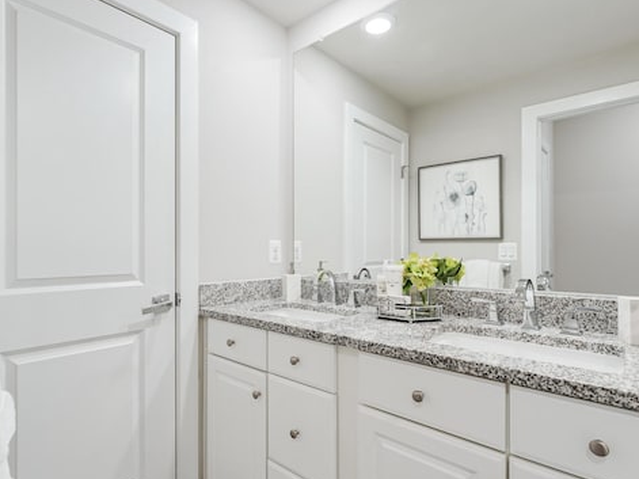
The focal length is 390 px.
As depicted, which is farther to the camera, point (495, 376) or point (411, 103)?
point (411, 103)

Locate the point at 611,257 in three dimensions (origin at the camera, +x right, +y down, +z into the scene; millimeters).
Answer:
(915, 59, 1296)

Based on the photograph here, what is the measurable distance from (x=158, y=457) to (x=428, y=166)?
1.63 meters

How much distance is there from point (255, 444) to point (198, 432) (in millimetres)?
379

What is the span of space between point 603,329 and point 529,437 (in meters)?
0.60

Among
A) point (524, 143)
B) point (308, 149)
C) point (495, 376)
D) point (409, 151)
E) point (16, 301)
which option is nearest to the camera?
point (495, 376)

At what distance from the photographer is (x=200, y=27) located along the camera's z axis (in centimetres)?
174

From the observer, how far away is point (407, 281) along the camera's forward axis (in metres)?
1.54

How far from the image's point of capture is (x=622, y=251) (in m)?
1.28

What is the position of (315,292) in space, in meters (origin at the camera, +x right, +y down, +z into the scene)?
(-0.03, 0.28, 2.01)

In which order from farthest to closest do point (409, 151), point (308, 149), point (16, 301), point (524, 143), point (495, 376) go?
point (308, 149) → point (409, 151) → point (524, 143) → point (16, 301) → point (495, 376)

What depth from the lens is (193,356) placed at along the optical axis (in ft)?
5.35

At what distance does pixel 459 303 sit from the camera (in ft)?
5.07

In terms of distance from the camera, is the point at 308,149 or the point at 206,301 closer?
the point at 206,301

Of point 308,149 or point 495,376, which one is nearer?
point 495,376

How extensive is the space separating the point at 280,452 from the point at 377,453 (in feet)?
1.36

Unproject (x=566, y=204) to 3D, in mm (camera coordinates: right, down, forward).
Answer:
(825, -115, 1376)

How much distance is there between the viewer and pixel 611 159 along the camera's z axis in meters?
1.32

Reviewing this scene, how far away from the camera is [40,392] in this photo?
3.91 ft

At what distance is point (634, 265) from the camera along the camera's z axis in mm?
1263

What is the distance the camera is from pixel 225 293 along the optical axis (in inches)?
70.1

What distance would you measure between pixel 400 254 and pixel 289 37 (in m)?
1.36

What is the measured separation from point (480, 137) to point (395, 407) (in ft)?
3.46
